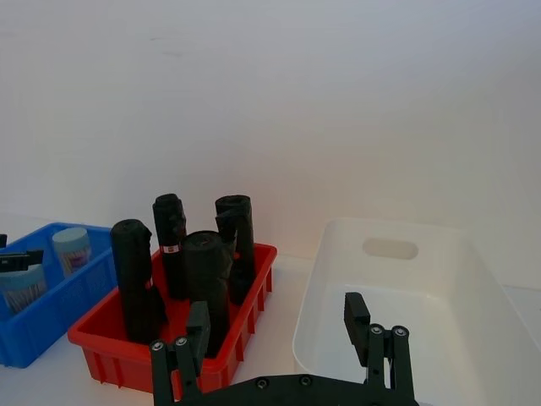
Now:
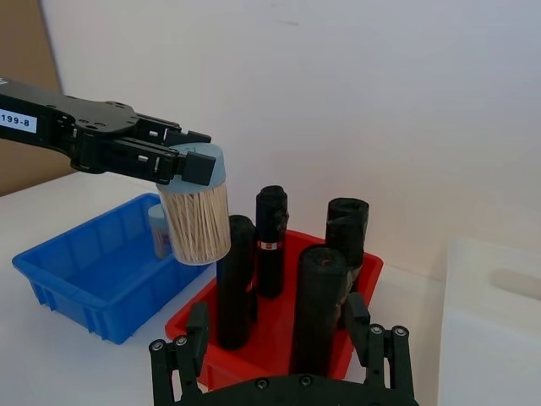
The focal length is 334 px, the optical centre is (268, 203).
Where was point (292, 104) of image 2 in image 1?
[184, 122]
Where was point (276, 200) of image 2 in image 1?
[170, 206]
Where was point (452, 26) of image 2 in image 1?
[298, 48]
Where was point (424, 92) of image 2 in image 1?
[289, 102]
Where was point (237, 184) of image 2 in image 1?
[146, 204]
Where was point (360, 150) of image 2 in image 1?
[248, 156]
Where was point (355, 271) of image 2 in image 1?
[248, 258]
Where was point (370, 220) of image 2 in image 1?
[268, 217]
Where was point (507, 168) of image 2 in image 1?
[361, 157]
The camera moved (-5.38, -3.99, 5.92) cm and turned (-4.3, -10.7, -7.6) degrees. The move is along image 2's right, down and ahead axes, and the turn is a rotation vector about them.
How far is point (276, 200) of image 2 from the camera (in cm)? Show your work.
Same point in image 1: (170, 206)
Lens distortion: small
With the camera's turn undone = (170, 206) rotated by (4.3, 10.7, 7.6) degrees = (237, 173)
Parallax in x = 237 − 276 = -39 px
Pixels from centre = 237 − 268 = -31 px
Depth = (focal length × move right − pixels from centre × move ahead) ÷ parallax = (334 × (-5.38) − (-31) × 5.92) ÷ (-39) = (-1796.92 − (-183.52)) ÷ (-39) = -1613.4 ÷ (-39) = 41.4 cm
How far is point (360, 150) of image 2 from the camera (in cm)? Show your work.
Same point in image 1: (248, 156)
Lens distortion: small
With the camera's turn undone = (248, 156) rotated by (4.3, 10.7, 7.6) degrees = (319, 132)
Parallax in x = 319 − 360 = -41 px
Pixels from centre = 319 − 268 = 51 px
Depth = (focal length × move right − pixels from centre × move ahead) ÷ parallax = (334 × (-5.38) − 51 × 5.92) ÷ (-41) = (-1796.92 − 301.92) ÷ (-41) = -2098.84 ÷ (-41) = 51.2 cm
